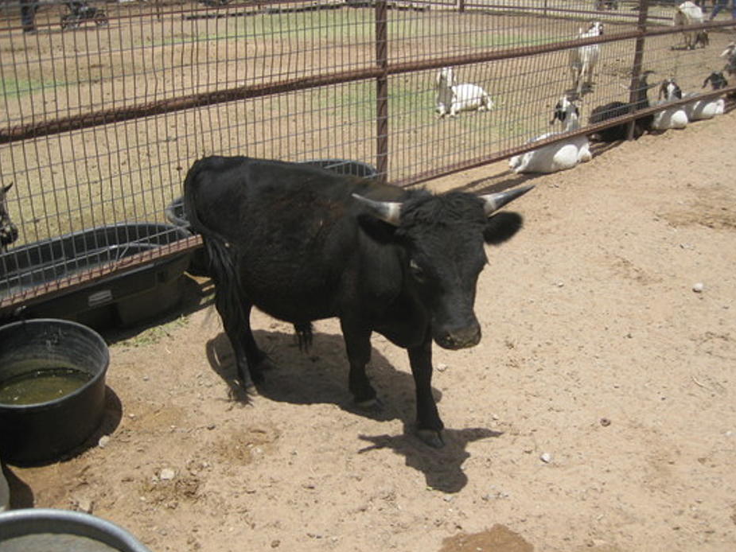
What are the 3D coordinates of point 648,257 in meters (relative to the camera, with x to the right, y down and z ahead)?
(2.52, -0.17, 6.45)

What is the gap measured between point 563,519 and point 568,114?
6.93 metres

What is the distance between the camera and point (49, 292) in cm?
481

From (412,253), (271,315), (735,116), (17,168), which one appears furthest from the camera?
(735,116)

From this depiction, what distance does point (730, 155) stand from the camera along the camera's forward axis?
920cm

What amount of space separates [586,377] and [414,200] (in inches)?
77.7

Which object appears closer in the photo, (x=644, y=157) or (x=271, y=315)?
(x=271, y=315)

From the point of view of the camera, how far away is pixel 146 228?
19.1 ft

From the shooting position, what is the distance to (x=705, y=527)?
356cm

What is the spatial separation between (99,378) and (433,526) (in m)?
2.00

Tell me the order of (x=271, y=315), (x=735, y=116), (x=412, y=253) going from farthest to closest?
(x=735, y=116), (x=271, y=315), (x=412, y=253)

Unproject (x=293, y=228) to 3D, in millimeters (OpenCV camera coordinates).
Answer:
(-451, -285, 4355)

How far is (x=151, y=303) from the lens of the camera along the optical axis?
5468mm

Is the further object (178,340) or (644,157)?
(644,157)

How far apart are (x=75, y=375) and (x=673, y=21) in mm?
14305

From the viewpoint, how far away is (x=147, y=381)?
4826 mm

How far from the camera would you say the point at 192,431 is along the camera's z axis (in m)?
4.35

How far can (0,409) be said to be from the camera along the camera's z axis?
12.5 feet

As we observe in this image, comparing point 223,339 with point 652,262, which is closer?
point 223,339

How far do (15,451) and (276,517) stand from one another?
1502 mm

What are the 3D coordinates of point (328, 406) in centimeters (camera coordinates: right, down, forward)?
(-25, 83, 461)

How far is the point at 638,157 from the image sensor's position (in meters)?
9.17

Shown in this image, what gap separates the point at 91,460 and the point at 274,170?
2020mm
